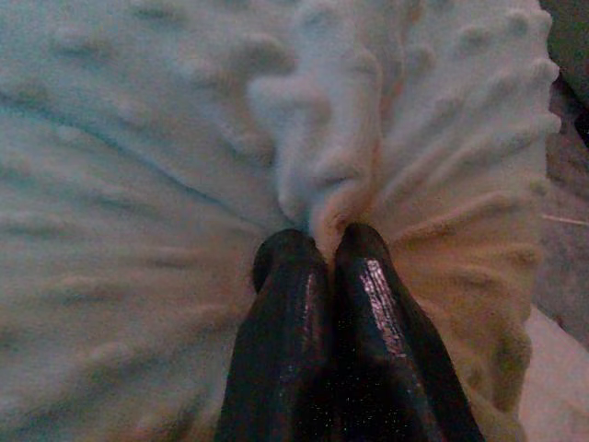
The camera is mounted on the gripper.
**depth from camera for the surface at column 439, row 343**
The camera depth at the surface at column 439, row 343 is 6.3 centimeters.

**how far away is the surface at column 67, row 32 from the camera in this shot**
The surface at column 67, row 32 appears at a camera distance of 8.0 centimeters.

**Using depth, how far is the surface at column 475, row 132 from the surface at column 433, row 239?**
The direct distance between the surface at column 475, row 132 and the surface at column 433, row 239 works out to 3.6 centimeters.

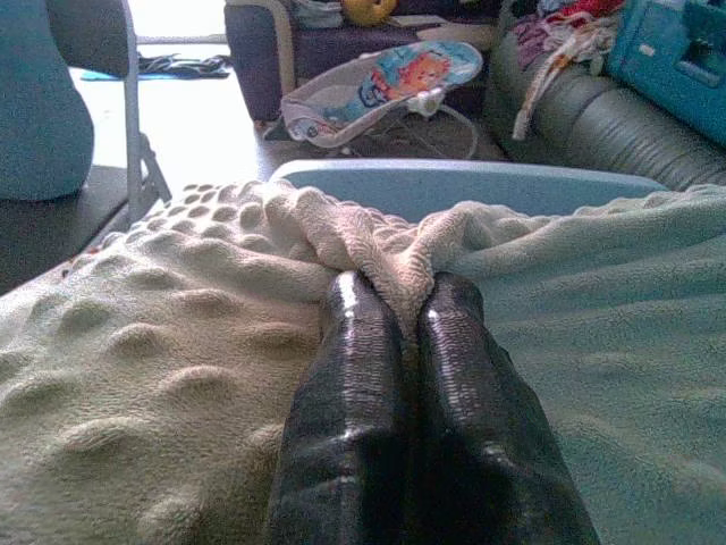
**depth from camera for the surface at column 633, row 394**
The camera depth at the surface at column 633, row 394 is 9.3 centimeters.

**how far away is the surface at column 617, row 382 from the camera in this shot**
The surface at column 617, row 382 appears at a camera distance of 9.6 centimeters.

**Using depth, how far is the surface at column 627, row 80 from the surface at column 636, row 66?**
The direct distance between the surface at column 627, row 80 and the surface at column 636, row 66 works out to 3.6 centimeters.

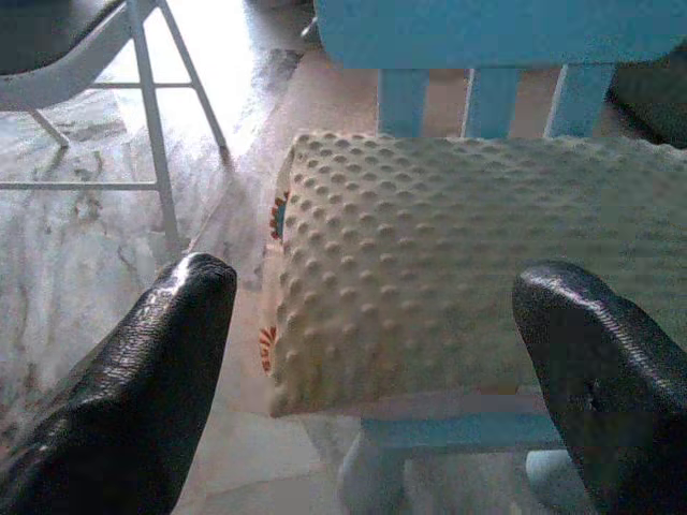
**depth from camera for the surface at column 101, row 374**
The camera depth at the surface at column 101, row 374 is 6.0 centimeters.

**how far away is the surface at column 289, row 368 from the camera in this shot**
The surface at column 289, row 368 appears at a camera distance of 28.3 centimeters.

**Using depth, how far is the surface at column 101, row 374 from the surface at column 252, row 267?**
The direct distance between the surface at column 101, row 374 and the surface at column 252, row 267 works out to 78.1 centimeters.

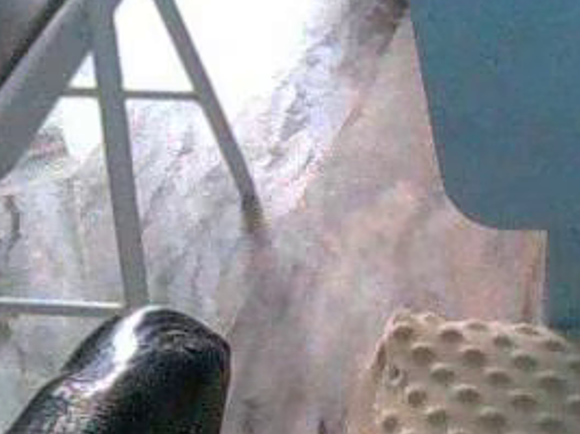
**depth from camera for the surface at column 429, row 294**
The camera depth at the surface at column 429, row 294 is 98.5 centimeters.

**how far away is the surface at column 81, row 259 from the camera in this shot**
The surface at column 81, row 259 appears at a camera distance of 109.4 centimeters.

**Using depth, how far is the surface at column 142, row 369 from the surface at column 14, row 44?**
The direct distance between the surface at column 142, row 369 and the surface at column 14, row 44 works out to 64.5 centimeters.

